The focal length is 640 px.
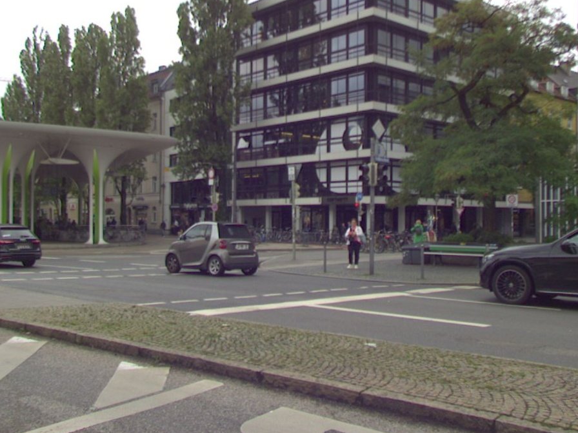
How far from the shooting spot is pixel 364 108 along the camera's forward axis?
5020 cm

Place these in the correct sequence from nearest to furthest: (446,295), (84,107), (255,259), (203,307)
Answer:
(203,307) → (446,295) → (255,259) → (84,107)

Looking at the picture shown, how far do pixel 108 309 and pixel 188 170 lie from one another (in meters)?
47.5

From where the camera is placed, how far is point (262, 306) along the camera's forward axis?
1136 centimetres

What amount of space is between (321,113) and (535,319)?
1754 inches

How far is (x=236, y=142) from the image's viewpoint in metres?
64.4

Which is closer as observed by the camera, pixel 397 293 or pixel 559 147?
pixel 397 293

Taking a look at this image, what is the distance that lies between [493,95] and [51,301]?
19.7 m

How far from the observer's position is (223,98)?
5521cm

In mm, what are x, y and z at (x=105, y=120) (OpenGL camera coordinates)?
(-20637, 10414, -71111)

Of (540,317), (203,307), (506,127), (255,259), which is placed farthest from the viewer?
(506,127)

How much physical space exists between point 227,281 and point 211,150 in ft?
129

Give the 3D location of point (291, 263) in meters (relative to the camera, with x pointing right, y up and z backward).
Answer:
(0.08, -1.84, -25.77)

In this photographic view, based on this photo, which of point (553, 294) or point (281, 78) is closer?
point (553, 294)

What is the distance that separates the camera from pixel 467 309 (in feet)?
36.8

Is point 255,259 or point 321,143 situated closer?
point 255,259

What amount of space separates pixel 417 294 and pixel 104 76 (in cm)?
6333

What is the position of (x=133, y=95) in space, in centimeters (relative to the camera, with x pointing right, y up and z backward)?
(-1763, 1337, -7192)

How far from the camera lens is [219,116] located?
54.8 m

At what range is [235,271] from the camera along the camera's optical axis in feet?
57.6

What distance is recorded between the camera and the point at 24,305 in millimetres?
10392

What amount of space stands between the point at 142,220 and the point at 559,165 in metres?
62.3

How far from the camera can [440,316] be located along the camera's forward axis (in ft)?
33.8
